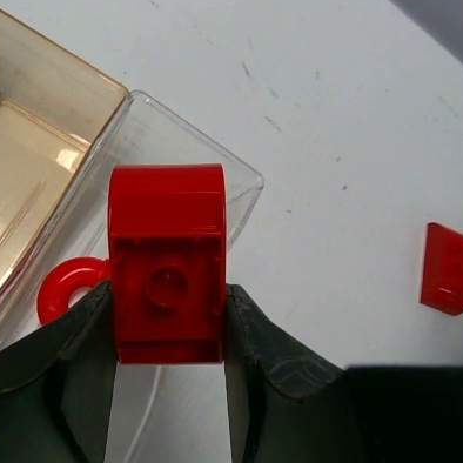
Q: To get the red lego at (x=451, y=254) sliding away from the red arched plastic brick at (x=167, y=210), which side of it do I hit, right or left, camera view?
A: Left
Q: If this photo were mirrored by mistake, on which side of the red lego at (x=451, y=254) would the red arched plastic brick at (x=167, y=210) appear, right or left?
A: Right
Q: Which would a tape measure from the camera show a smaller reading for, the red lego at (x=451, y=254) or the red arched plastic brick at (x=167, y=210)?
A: The red arched plastic brick
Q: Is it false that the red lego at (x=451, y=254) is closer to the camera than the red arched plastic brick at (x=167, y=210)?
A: Yes
